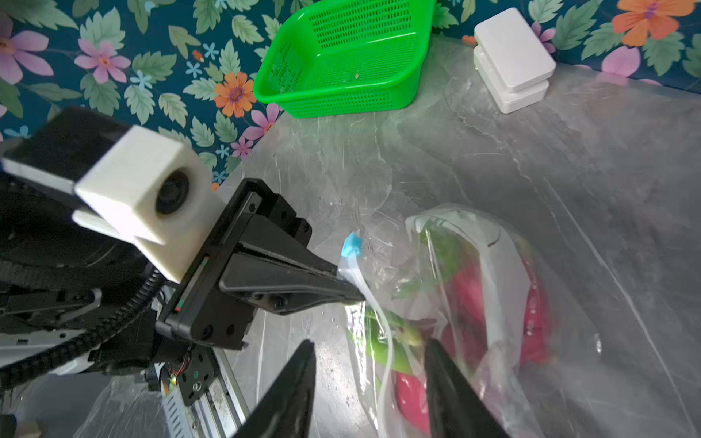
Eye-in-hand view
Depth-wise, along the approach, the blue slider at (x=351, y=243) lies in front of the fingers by 6.8 cm.
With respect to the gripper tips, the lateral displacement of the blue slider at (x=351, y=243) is 0.8 cm to the left.
